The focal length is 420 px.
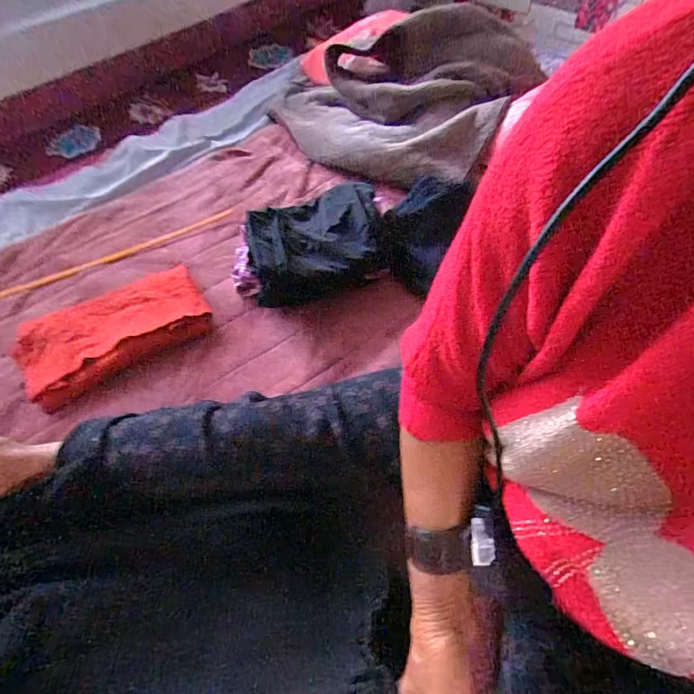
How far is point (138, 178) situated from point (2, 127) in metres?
0.45

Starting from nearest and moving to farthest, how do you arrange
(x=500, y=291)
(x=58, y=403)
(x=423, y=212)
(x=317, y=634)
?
(x=500, y=291) < (x=317, y=634) < (x=58, y=403) < (x=423, y=212)

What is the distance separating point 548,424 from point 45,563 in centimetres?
61.2

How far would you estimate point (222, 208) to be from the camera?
991 millimetres

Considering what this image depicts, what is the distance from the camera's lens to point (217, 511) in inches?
20.17

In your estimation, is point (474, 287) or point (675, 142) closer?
point (675, 142)

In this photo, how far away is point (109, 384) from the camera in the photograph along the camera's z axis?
0.69 m

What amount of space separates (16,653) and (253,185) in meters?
0.93

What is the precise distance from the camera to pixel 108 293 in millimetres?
823

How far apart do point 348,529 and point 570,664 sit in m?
0.24

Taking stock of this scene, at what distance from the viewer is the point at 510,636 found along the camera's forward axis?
0.41m

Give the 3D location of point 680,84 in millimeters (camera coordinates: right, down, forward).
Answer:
(120, -95, 150)

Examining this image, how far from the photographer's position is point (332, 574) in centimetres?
46.5

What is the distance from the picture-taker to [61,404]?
0.68 meters

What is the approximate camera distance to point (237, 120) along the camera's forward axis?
3.961 ft

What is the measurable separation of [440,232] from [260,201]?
1.444 feet

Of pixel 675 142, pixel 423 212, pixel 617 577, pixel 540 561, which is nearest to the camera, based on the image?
pixel 675 142

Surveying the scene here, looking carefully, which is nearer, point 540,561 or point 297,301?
point 540,561

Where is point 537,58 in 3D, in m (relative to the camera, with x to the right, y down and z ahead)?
(0.522, -0.790, 1.147)

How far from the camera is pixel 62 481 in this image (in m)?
0.56

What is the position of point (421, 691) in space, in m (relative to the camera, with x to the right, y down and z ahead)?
(0.059, 0.275, 0.334)

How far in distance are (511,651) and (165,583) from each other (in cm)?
38.4

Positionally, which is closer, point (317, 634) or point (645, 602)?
point (645, 602)
